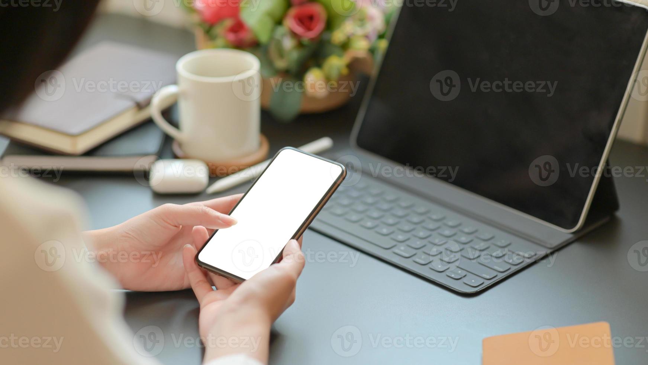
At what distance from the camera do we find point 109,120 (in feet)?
2.84

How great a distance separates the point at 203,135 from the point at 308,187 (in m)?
0.27

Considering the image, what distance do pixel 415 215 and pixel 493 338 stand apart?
25 cm

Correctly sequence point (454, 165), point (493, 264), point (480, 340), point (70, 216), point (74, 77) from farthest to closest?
point (74, 77) > point (454, 165) > point (493, 264) > point (480, 340) > point (70, 216)

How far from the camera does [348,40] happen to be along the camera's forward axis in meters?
0.95

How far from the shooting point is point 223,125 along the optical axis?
85 centimetres

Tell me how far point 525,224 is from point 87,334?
0.58 m

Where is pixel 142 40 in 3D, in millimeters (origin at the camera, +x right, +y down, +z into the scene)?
(-405, -315, 1312)

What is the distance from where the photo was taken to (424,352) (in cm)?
55

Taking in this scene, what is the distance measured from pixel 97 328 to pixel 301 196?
1.21ft

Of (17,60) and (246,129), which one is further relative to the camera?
(246,129)

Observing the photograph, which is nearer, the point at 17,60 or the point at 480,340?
the point at 480,340

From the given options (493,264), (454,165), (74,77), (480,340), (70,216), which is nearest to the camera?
(70,216)

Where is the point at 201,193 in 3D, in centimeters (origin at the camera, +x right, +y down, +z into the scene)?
(-17, 2, 81)

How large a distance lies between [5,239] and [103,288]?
2.2 inches

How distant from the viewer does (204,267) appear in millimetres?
604

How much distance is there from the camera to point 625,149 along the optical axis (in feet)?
3.03

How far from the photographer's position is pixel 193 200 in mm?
787

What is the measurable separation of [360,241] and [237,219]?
0.16 metres

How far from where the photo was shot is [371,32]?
95 centimetres

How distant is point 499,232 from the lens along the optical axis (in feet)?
2.37

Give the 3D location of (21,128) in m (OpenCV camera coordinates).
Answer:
(-0.44, -0.08, 0.86)
